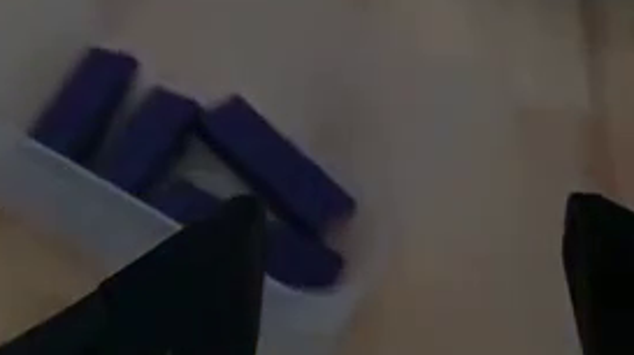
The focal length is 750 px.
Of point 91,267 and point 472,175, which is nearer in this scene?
point 91,267

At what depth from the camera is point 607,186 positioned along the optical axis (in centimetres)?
35.2

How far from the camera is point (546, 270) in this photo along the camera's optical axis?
1.041ft

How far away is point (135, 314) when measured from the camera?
72 mm

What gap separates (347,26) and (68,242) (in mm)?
188

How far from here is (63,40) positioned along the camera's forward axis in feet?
1.217

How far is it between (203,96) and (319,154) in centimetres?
6.4

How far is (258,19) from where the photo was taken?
40.0cm

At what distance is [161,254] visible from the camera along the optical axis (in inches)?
3.41

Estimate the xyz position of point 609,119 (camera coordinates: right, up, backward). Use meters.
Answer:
(0.152, 0.030, -0.383)

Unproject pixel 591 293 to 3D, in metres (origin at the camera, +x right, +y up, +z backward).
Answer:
(0.035, -0.015, -0.097)

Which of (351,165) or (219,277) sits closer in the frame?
(219,277)

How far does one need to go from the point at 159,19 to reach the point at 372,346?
20.6 cm

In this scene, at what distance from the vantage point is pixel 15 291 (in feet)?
0.929

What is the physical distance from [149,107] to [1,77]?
8.0 cm

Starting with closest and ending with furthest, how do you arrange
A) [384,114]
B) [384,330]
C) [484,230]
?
[384,330]
[484,230]
[384,114]

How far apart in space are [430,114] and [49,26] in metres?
0.196

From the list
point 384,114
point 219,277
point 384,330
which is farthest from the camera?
point 384,114

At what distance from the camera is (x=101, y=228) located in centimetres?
28.2

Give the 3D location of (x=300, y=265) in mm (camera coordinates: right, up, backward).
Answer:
(-6, -32, -287)

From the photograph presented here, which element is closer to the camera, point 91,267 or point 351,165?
point 91,267

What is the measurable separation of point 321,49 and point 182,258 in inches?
12.43

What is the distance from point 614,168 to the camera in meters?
0.361
